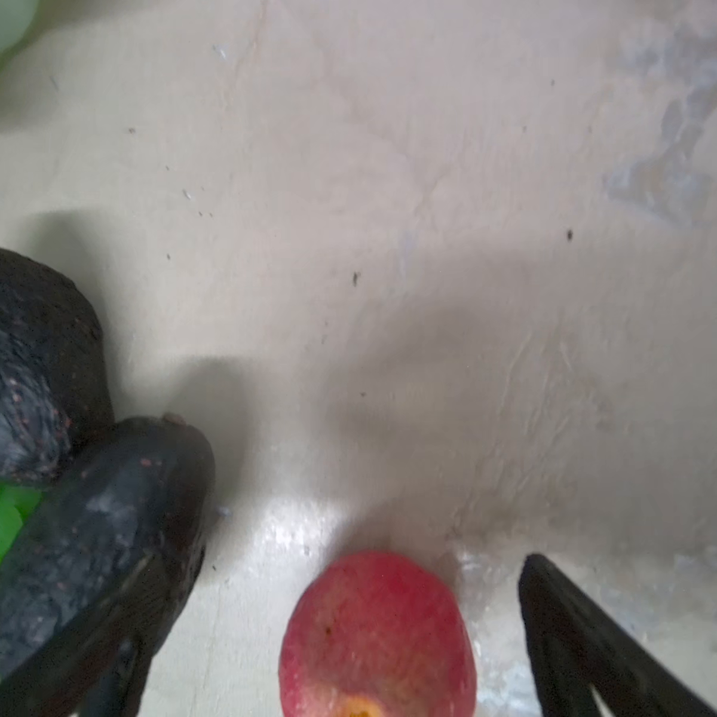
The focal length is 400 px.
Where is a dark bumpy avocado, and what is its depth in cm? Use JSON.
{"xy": [3, 357], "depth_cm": 13.0}
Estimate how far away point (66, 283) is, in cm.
15.3
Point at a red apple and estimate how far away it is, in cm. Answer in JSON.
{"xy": [377, 648], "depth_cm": 10.5}
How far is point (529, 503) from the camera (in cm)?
13.9
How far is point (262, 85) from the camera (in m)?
0.155
